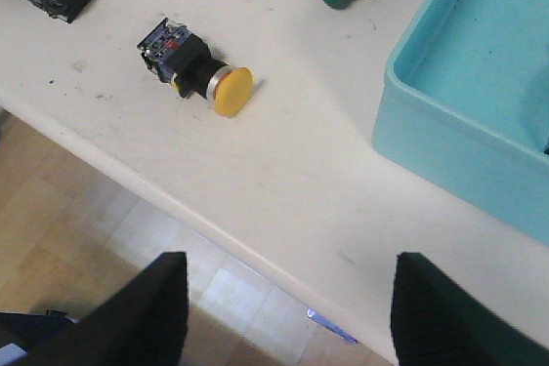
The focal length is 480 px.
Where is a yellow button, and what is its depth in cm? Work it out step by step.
Position in the image: (232, 92)
Edge pixels: (215, 110), (251, 73)
Size in the image = sqrt((251 - 215)^2 + (110 - 73)^2) = 52 px
Real size ≈ 3.8 cm
Depth = focal length * real size / size in the image = 480 * 3.8 / 52 = 35.1 cm
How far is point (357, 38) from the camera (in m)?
0.380
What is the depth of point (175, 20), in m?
0.380
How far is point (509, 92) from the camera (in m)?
0.362
